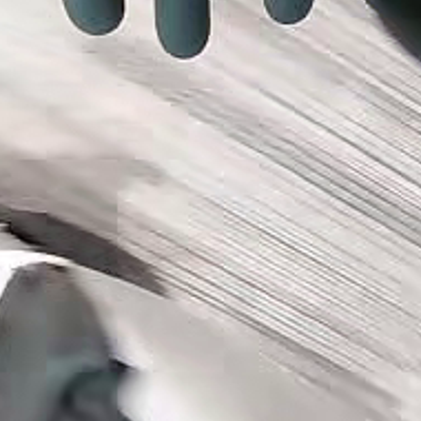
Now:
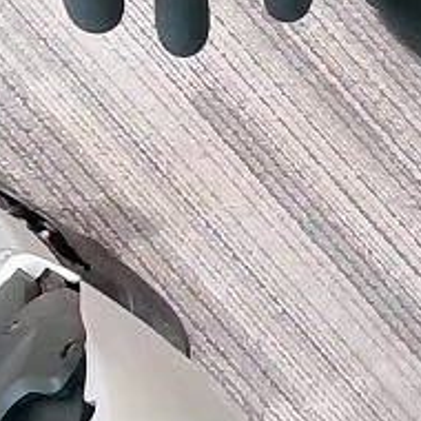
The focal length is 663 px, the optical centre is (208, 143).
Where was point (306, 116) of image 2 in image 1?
hidden
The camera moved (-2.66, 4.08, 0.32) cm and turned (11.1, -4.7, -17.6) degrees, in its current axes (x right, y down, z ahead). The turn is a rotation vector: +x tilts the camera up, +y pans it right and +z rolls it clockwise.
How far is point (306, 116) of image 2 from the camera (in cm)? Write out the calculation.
Same point in image 1: hidden, so can't triangulate
Depth ≈ 52.1 cm
